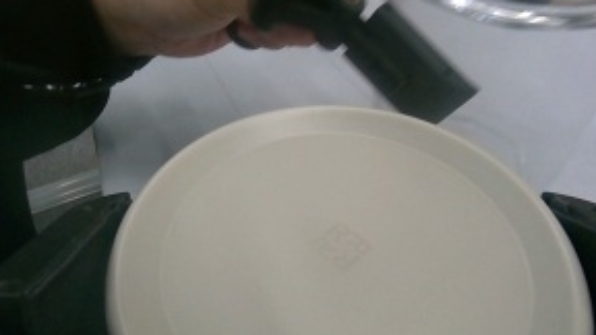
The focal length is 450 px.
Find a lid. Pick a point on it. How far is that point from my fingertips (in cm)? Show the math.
Where the fingertips would meet: pixel (326, 214), depth ~ 11.2 cm
Lid: pixel (350, 282), depth ~ 7.1 cm
Ahead = object depth - fingertip depth = 7.1 - 11.2 = -4.1 cm
Right of the fingertips ~ 0.1 cm
Down from the fingertips ~ 0.8 cm
Distance = sqrt(ahead**2 + right**2 + down**2) = sqrt((-4.1)**2 + 0.1**2 + 0.8**2) = 4.2 cm
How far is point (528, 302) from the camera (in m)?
0.07
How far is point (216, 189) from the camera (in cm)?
8.3
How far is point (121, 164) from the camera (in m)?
0.31
